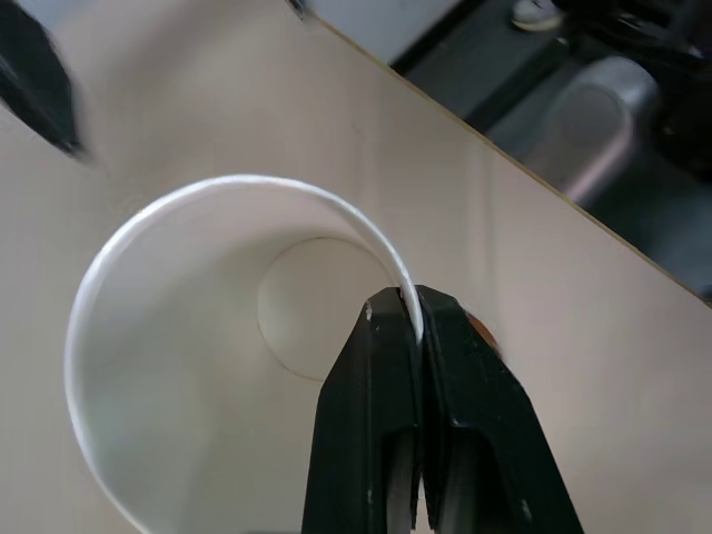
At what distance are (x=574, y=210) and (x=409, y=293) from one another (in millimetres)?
239

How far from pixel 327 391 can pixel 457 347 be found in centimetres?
2.1

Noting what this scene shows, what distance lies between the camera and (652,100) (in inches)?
15.25

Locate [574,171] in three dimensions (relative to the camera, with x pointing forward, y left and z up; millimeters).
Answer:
(443, -222, 99)

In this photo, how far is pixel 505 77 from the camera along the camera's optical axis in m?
0.981

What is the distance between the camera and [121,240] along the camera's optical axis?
79 mm

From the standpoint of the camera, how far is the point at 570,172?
0.445 m

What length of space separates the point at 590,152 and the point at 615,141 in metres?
0.024

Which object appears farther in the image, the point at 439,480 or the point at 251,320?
the point at 251,320

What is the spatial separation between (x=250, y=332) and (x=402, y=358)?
8.8cm

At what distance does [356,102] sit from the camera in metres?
0.334

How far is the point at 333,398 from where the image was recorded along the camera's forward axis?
0.063 m

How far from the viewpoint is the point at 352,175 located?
320 millimetres

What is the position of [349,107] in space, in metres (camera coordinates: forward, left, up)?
(0.334, 0.005, 0.124)

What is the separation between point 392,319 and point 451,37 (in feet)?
3.756

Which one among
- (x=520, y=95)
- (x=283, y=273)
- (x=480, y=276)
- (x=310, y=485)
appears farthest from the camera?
(x=520, y=95)

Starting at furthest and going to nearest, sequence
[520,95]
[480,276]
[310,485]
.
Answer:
[520,95], [480,276], [310,485]

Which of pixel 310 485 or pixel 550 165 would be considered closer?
pixel 310 485

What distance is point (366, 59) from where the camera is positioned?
1.118 ft

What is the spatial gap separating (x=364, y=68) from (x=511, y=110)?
0.699m

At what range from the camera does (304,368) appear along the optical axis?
148mm

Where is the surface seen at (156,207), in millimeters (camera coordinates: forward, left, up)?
(77, 35, 11)

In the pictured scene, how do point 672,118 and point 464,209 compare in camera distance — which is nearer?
point 464,209
